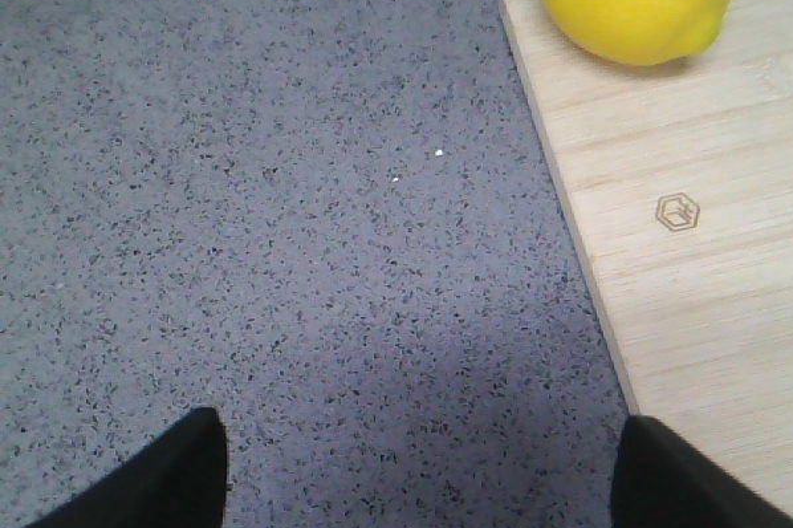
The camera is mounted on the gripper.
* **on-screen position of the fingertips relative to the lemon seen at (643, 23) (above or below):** below
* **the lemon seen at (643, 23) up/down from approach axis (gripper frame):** 7 cm up
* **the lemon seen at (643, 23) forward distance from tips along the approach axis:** 17 cm
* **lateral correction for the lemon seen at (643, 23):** right
